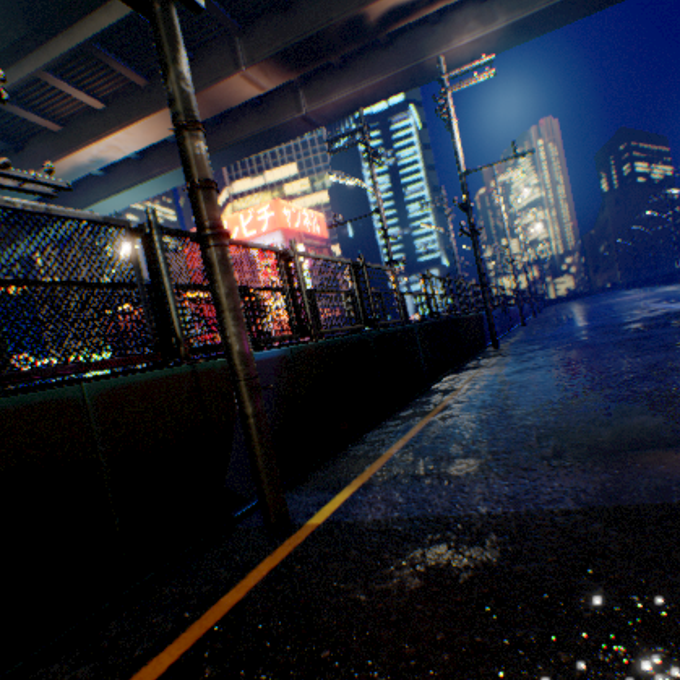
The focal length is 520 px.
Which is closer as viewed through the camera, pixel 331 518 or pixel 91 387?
pixel 91 387

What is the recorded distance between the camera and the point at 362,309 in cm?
903

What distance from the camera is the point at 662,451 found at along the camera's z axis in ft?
12.4

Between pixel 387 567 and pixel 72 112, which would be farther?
pixel 72 112

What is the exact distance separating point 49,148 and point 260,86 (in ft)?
35.8

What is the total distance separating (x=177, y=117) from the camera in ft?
12.6

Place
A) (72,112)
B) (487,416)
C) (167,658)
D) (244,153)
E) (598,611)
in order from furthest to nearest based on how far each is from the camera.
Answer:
(244,153) → (72,112) → (487,416) → (167,658) → (598,611)

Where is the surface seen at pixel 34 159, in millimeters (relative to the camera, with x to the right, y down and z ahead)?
(-14873, -8614, 25590)

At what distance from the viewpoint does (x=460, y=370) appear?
13.0 m

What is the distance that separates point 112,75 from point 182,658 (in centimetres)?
2499

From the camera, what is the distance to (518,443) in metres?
4.84

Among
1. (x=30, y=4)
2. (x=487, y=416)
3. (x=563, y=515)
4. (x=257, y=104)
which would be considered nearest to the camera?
(x=563, y=515)

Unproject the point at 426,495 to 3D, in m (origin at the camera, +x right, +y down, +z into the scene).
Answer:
(0.65, 1.20, 3.88)

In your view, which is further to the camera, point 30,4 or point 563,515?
point 30,4

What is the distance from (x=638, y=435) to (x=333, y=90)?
81.5 feet

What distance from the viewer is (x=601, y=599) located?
2.10 meters

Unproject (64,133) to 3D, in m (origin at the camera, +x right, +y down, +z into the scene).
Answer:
(-12.95, -9.50, 24.77)

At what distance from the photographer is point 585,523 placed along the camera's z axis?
9.35ft

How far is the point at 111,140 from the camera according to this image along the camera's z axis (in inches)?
949

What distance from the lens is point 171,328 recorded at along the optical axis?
14.6 ft

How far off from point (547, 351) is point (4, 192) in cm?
2736

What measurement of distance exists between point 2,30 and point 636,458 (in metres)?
20.2

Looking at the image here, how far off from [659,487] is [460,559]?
4.56 feet
